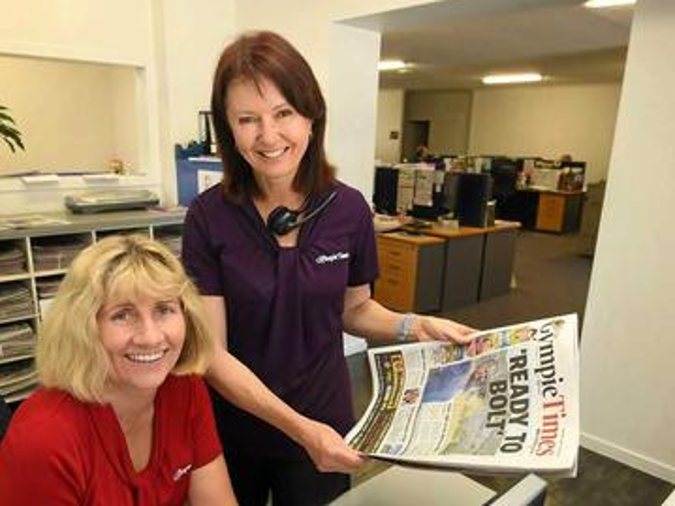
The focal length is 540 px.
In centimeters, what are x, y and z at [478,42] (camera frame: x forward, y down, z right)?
(555, -210, 141)

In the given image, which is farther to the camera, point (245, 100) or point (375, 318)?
point (375, 318)

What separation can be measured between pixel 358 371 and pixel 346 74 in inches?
73.3

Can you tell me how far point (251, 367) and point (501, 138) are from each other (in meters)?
10.7

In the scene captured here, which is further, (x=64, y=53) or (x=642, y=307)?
(x=64, y=53)

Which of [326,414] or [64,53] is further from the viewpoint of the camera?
[64,53]

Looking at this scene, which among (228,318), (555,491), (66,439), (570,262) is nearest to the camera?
(66,439)

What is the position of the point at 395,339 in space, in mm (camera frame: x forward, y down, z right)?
(1252, 205, 135)

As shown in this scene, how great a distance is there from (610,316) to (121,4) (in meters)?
3.23

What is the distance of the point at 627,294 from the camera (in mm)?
2539

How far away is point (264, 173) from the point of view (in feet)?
3.69

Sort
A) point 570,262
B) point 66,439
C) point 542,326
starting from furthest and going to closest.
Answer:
point 570,262 > point 542,326 > point 66,439

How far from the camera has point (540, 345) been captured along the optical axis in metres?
0.94

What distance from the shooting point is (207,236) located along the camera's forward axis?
3.73 feet

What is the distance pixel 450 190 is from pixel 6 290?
370 cm

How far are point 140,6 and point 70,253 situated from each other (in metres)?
1.59

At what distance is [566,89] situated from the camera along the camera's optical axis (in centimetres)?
1002

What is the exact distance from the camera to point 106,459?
86 cm

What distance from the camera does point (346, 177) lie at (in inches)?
135

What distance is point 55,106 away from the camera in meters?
4.65

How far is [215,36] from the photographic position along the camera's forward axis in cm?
355

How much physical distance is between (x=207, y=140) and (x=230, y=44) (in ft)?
8.31

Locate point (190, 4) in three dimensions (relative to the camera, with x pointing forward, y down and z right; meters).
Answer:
(3.39, -1.53, -0.92)
